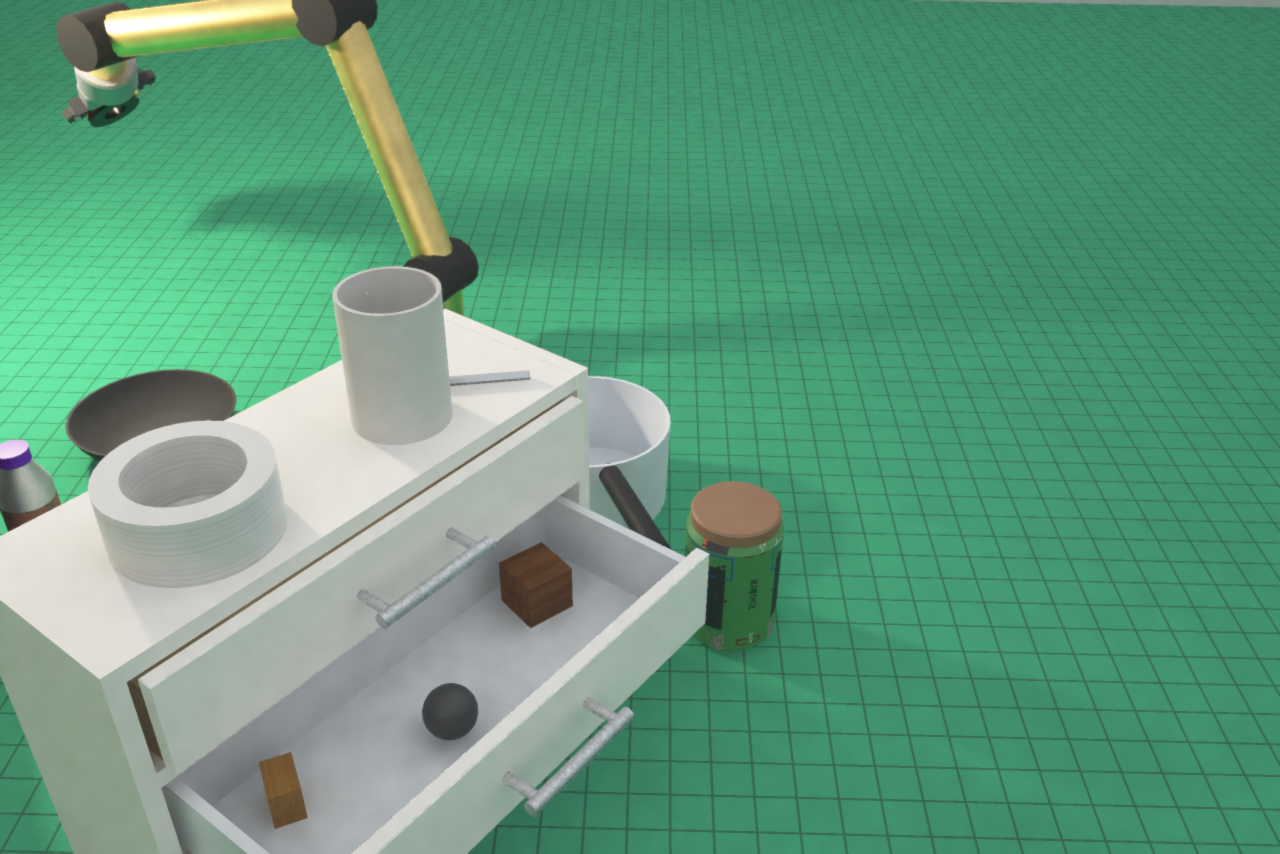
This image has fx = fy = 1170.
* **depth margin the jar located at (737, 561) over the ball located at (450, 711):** 18.4 cm
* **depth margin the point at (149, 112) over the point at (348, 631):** 145.8 cm
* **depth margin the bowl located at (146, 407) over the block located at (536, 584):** 44.2 cm
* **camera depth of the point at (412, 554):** 80.7 cm
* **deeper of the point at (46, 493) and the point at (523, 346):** the point at (46, 493)
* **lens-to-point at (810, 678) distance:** 103.8 cm
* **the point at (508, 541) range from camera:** 96.4 cm
